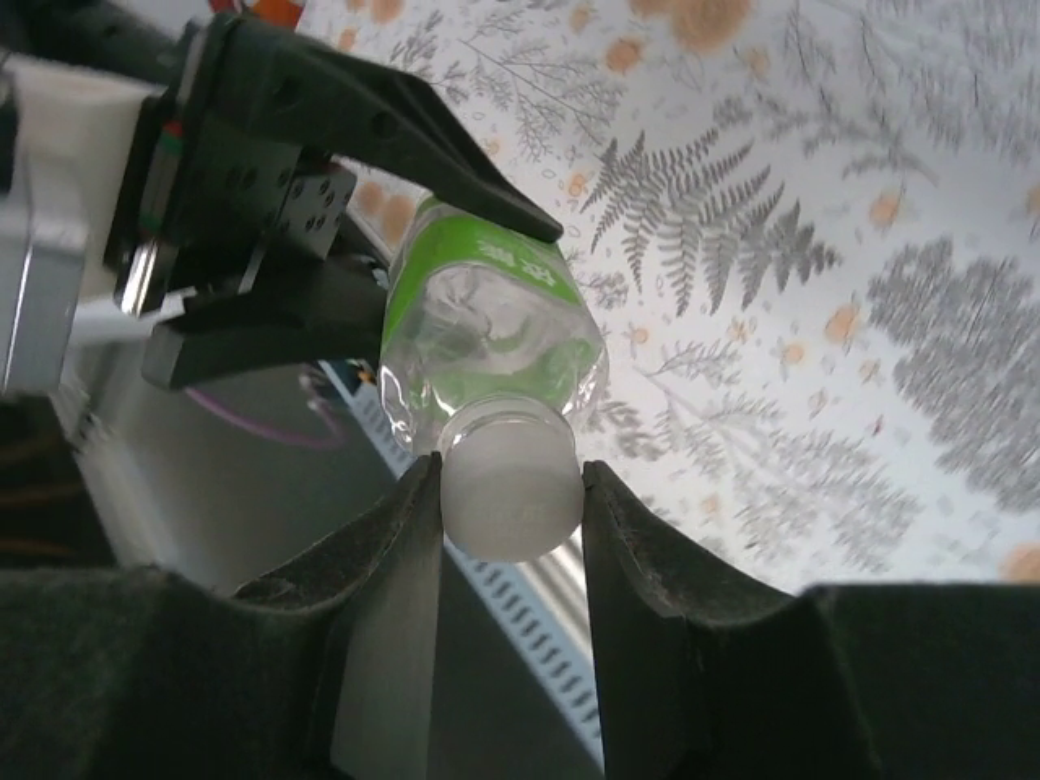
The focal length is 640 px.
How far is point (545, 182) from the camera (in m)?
0.426
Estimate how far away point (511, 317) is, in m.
0.170
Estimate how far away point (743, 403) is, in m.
0.352
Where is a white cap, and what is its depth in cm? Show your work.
Location: (509, 488)
Edge pixels: (509, 398), (513, 562)
Size in pixels = √((513 - 509)² + (562 - 398)²) = 164 px
True size ≈ 3.7 cm
Distance from the camera = focal length · true size / size in pixels = 640 · 3.7 / 164 = 14.4 cm
